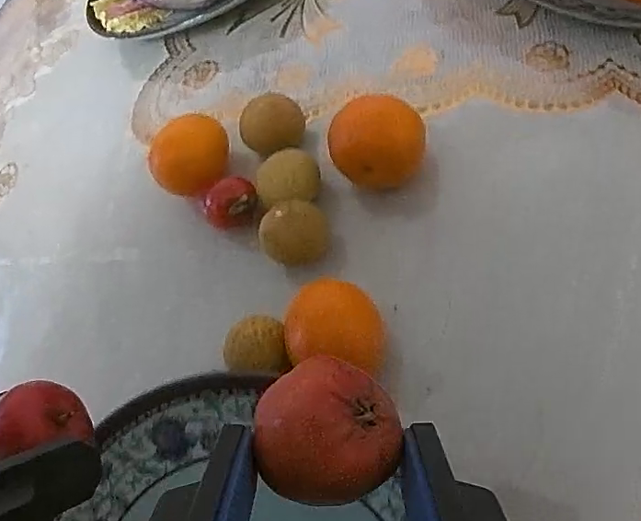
Find the distance between the reddish-orange fruit at (328, 430) and the camera. I need it in centimeters. around 10.6 centimetres
camera to pixel (320, 83) distance pls
I need it in centimeters. around 25.4 centimetres
What is the depth value of pixel (290, 3) (centimeters)? around 28.9 centimetres
At what distance from the camera does pixel (365, 21) appear (centimeters)? around 26.3 centimetres
